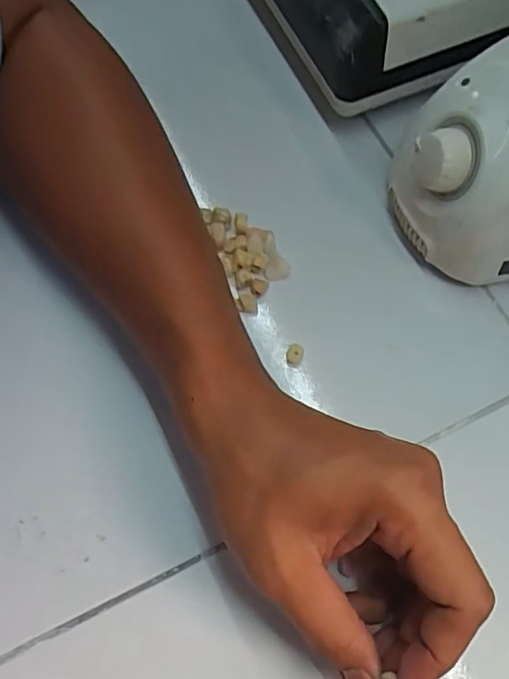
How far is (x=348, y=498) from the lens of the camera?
0.194 meters

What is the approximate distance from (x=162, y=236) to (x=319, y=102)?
151mm

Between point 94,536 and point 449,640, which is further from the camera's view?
point 94,536

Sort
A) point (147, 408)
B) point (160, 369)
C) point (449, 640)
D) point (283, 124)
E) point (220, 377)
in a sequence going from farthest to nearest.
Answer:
point (283, 124), point (147, 408), point (160, 369), point (220, 377), point (449, 640)

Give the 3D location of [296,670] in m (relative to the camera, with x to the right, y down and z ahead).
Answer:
(0.018, 0.154, 0.229)

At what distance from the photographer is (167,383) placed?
0.843 ft

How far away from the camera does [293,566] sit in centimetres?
19.6

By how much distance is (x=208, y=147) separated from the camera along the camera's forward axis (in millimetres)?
462

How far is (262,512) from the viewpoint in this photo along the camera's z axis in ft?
0.662

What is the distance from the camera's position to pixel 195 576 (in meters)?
0.255

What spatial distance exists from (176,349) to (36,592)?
140mm

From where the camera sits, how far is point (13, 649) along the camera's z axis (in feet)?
0.810

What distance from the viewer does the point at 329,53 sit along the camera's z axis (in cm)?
32.7

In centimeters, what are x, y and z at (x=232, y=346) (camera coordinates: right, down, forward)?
(-0.9, 0.6, 25.7)

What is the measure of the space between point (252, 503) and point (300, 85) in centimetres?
27.9

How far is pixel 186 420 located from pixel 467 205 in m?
0.176

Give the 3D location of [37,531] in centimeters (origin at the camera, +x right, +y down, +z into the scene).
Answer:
(-10.7, 9.8, 27.2)

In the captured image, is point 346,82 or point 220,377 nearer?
point 220,377

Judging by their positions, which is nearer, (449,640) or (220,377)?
(449,640)

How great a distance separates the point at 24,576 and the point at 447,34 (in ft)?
1.185

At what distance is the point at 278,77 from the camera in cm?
39.4

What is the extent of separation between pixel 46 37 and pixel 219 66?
0.512 ft

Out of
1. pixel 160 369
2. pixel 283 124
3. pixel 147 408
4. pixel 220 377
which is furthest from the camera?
pixel 283 124
